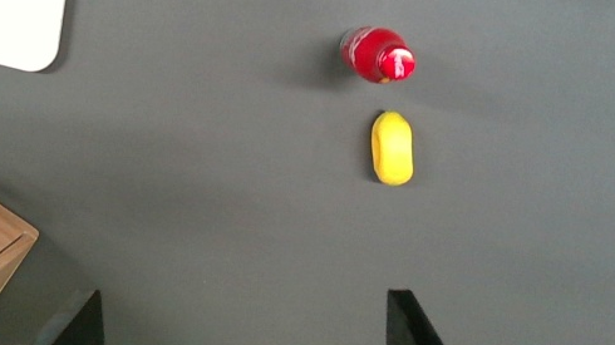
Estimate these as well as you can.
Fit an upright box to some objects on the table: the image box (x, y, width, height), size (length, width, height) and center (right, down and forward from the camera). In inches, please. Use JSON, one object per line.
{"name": "red bottle", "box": [340, 26, 75, 57], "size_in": [1.7, 1.6, 6.9], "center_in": [2.1, -4.6, 18.1]}
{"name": "yellow block", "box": [372, 112, 41, 74], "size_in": [3.2, 1.7, 1.7], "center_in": [3.7, -1.1, 21.9]}

